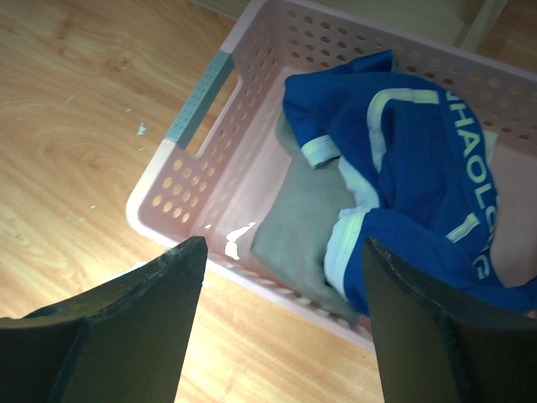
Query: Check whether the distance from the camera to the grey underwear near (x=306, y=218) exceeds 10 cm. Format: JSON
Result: {"answer": true}
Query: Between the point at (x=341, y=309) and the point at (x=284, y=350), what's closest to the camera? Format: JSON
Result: {"answer": "point at (x=341, y=309)"}
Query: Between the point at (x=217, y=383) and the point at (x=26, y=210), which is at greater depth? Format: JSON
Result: {"answer": "point at (x=26, y=210)"}
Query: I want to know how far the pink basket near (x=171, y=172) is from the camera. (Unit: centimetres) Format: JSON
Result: {"answer_cm": 26.6}
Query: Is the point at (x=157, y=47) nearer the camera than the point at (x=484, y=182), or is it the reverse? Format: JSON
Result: {"answer": "point at (x=484, y=182)"}
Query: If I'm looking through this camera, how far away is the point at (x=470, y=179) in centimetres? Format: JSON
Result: {"answer_cm": 24.7}
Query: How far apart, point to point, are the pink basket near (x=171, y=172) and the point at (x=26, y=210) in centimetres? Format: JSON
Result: {"answer_cm": 19.0}
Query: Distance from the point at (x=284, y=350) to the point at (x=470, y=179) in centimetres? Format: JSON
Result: {"answer_cm": 19.2}
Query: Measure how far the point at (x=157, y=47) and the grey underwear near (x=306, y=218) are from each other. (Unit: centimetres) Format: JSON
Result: {"answer_cm": 26.3}
